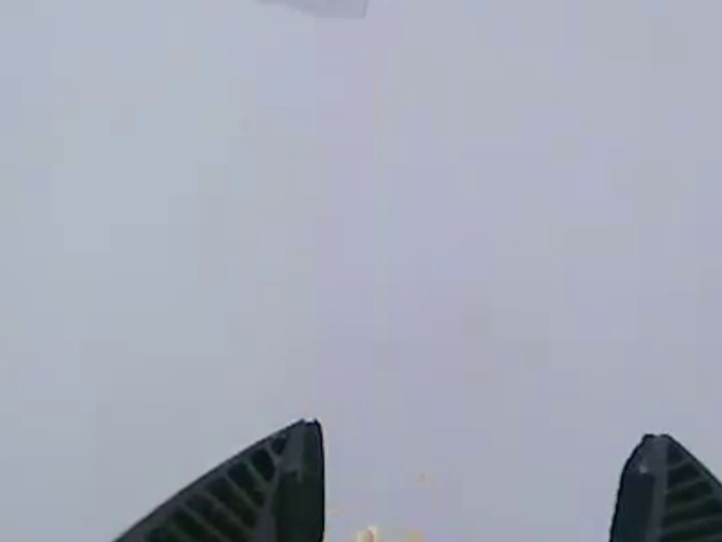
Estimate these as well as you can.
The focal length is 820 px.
Q1. Need depth of pixel <349, 130> from the camera. A rough figure will do.
A1. 39 centimetres from the camera.

Q2. distance from camera to pixel <448, 271>? A rough figure will do.
A2. Depth: 40 centimetres.

Q3. Estimate the camera's range to pixel <420, 279>. A rough figure will do.
A3. Close to 40 centimetres.

Q4. What distance is pixel <253, 242> from the camera at? A rough figure will do.
A4. 40 centimetres or so.

